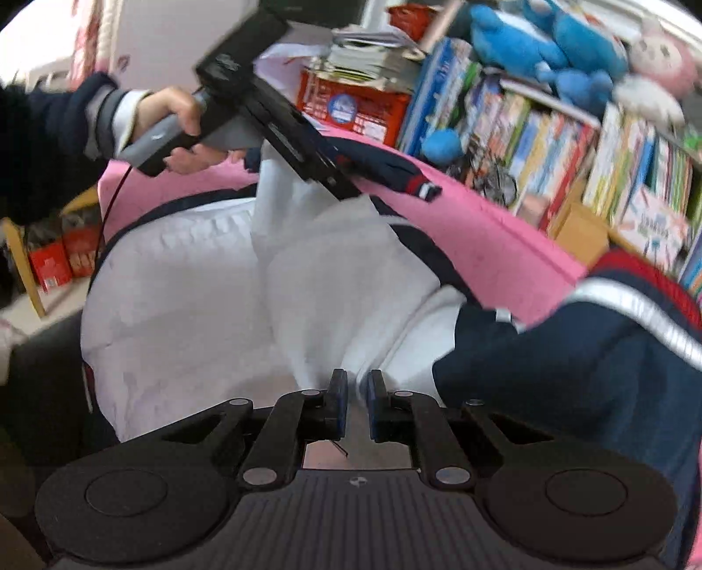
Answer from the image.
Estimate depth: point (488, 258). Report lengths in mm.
Looks like 389 mm.
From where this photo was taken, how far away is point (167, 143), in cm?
The camera is 20.4 cm from point (167, 143).
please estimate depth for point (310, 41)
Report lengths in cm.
It's about 66.5 cm away.
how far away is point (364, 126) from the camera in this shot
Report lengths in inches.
It's about 25.8 in away.
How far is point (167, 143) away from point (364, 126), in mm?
It comes to 550 mm.
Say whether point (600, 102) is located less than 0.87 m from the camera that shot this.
yes
